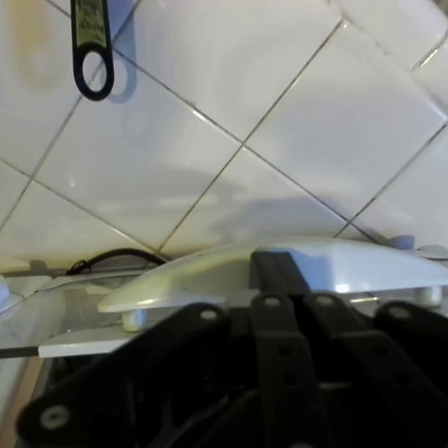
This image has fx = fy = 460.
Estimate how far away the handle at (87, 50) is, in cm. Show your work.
Physical size ≈ 2.2 cm
Edges: (72, 51), (111, 49)
Size in pixels = √((111 - 72)² + (51 - 49)²) = 39 px
Depth = focal length × physical size / size in pixels = 460 × 2.2 / 39 = 25.9 cm
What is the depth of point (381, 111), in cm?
32.4
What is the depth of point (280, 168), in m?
0.341
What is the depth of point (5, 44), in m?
0.291
